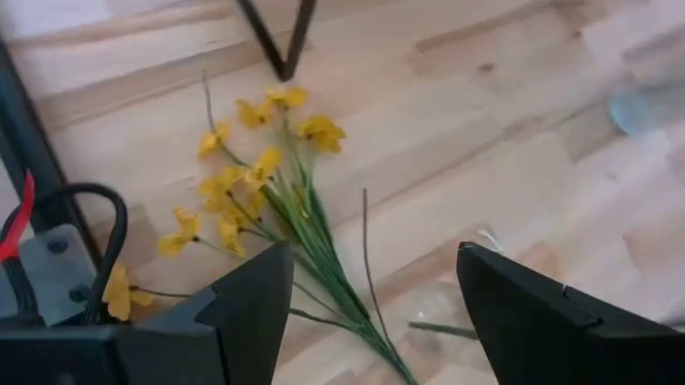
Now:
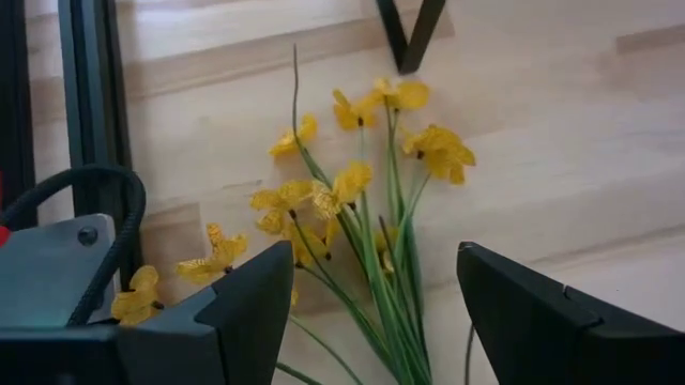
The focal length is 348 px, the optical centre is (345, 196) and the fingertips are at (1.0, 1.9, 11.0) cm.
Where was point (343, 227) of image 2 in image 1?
[266, 195]
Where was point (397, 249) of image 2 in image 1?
[308, 203]
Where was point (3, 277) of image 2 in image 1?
out of view
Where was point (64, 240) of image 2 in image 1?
[37, 252]
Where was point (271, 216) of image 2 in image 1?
[212, 199]
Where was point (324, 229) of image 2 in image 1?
[253, 199]
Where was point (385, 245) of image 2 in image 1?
[299, 201]
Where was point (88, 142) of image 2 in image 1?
[27, 168]
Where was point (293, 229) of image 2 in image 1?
[231, 204]
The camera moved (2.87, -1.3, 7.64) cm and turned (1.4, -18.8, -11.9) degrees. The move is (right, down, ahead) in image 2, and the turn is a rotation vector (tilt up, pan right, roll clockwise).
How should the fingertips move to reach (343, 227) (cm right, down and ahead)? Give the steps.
Same point in image 1: (266, 195)
Lens distortion: small
With the camera's turn undone = (266, 195) rotated by (-1.4, 18.8, 11.9) degrees = (382, 199)
Parallax in x = 382 - 343 = 39 px
Pixels from centre = 382 - 345 = 37 px
Depth = (focal length * move right - pixels from centre * move ahead) / parallax = (348 * 2.87 - 37 * 7.64) / 39 = (998.76 - 282.68) / 39 = 716.08 / 39 = 18.4 cm
Right of the camera = (x - centre x) * depth / focal length = (343 - 345) * 18.4 / 348 = -0.1 cm
Down from the camera = (y - centre y) * depth / focal length = (227 - 196) * 18.4 / 348 = 1.6 cm
From the fingertips = (right, down, depth) - fingertips = (-0.1, 1.6, 18.4) - (1.0, 1.9, 11.0) = (-1.1, -0.3, 7.4) cm
Between the fingers? no
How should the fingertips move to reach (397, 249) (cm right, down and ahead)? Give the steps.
Same point in image 1: (308, 203)
Lens distortion: small
With the camera's turn undone = (308, 203) rotated by (-1.4, 18.8, 11.9) degrees = (421, 216)
Parallax in y = 216 - 249 = -33 px
Pixels from centre = 216 - 196 = 20 px
Depth = (focal length * move down - pixels from centre * move ahead) / parallax = (348 * (-1.3) - 20 * 7.64) / (-33) = (-452.4 - 152.8) / (-33) = -605.2 / (-33) = 18.3 cm
Right of the camera = (x - centre x) * depth / focal length = (397 - 345) * 18.3 / 348 = 2.7 cm
Down from the camera = (y - centre y) * depth / focal length = (249 - 196) * 18.3 / 348 = 2.8 cm
From the fingertips = (right, down, depth) - fingertips = (2.7, 2.8, 18.3) - (1.0, 1.9, 11.0) = (1.7, 0.9, 7.3) cm
Between the fingers? no
